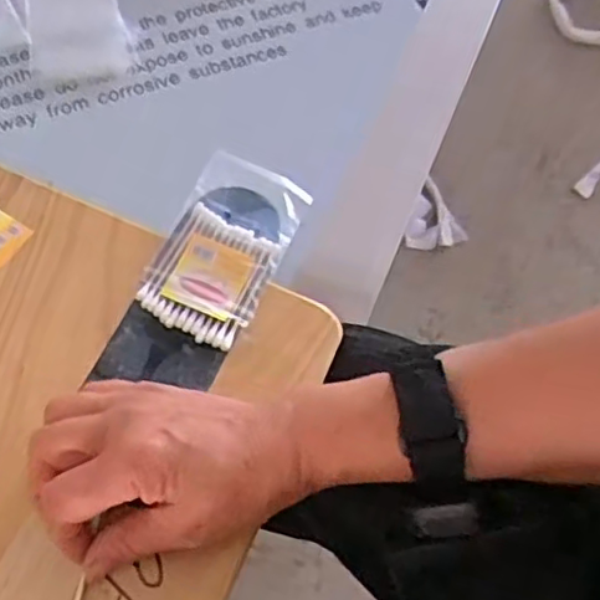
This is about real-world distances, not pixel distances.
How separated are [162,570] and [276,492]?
0.070 m

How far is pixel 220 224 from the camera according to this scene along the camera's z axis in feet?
1.458

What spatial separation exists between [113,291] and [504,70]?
1.042 metres

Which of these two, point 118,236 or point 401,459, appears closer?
point 401,459

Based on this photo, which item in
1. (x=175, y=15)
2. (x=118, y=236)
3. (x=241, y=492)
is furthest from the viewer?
(x=175, y=15)

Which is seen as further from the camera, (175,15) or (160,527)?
(175,15)

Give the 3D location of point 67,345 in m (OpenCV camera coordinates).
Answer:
(-0.125, 0.025, 0.399)

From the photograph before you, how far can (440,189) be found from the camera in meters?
1.121

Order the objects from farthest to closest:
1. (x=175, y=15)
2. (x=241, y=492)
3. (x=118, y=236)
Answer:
(x=175, y=15) → (x=118, y=236) → (x=241, y=492)

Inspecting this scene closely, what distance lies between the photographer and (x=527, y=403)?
33.2 cm

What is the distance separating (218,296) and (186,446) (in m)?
0.114

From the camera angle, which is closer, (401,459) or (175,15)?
(401,459)

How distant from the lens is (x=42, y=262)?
1.364 ft

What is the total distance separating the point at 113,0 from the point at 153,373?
32.2 centimetres

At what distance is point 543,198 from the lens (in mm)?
1158

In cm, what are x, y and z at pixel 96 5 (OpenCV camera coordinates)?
(-15.5, -22.2, 56.8)

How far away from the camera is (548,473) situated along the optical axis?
1.131 ft

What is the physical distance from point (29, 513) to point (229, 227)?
191mm

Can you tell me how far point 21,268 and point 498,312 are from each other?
0.809 meters

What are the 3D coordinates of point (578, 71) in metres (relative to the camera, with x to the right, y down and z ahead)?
(0.447, -0.373, 1.336)

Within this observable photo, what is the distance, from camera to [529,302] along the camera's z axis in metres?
1.116

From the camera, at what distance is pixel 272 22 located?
1.968ft

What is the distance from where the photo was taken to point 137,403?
13.71 inches
